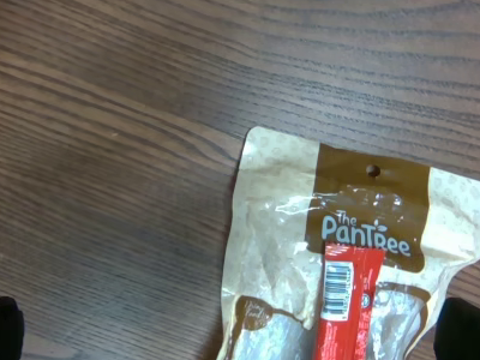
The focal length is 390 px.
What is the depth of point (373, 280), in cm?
21.6
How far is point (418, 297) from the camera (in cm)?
22.7
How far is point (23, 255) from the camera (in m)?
0.239
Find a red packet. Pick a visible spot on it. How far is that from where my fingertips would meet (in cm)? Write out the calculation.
Where the fingertips would meet: at (219, 319), depth ≈ 9.5 cm
Red packet: at (351, 263), depth ≈ 21.3 cm
Ahead = object depth - fingertip depth = 21.3 - 9.5 = 11.8 cm
Right of the fingertips ≈ 7.1 cm
Down from the fingertips ≈ 1.1 cm
Distance = sqrt(ahead^2 + right^2 + down^2) = sqrt(11.8^2 + 7.1^2 + 1.1^2) = 13.8 cm
